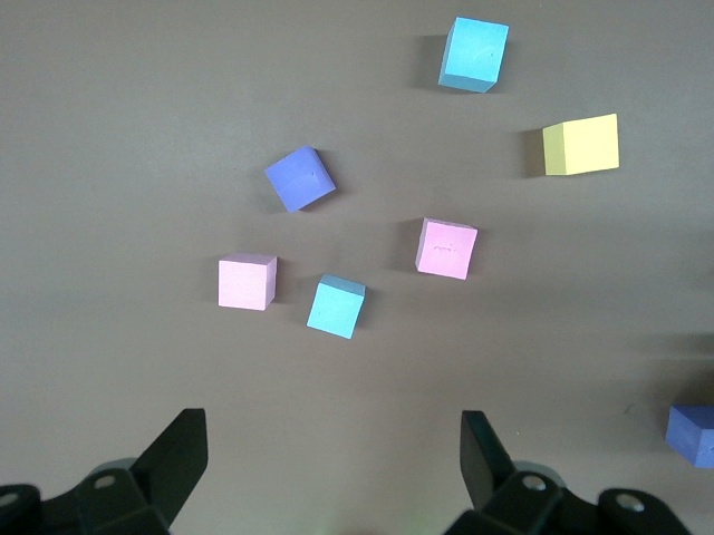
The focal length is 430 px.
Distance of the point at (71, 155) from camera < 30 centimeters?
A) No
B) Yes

A

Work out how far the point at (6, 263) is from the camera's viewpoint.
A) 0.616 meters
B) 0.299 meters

A

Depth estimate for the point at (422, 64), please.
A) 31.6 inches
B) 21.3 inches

B

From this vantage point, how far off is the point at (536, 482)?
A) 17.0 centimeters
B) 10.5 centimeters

B

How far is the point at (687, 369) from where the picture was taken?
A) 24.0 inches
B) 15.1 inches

A

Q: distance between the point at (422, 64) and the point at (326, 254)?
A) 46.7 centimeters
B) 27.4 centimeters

B

